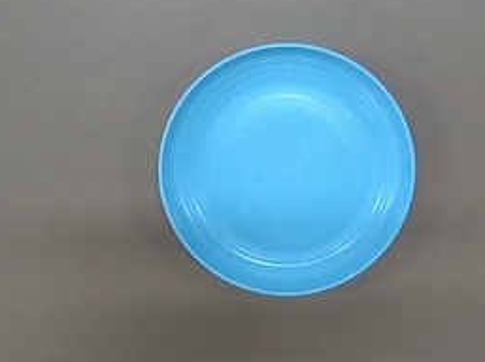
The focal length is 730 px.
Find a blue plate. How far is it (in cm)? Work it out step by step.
Position in the image: (289, 161)
Opposite edges: (159, 169), (414, 169)
Size in the image = 414 - 159 = 255 px
Actual size ≈ 19.6 cm
Depth = focal length * actual size / size in the image = 730 * 19.6 / 255 = 56.1 cm
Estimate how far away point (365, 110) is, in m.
0.572
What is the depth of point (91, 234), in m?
0.592
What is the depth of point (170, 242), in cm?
59.4
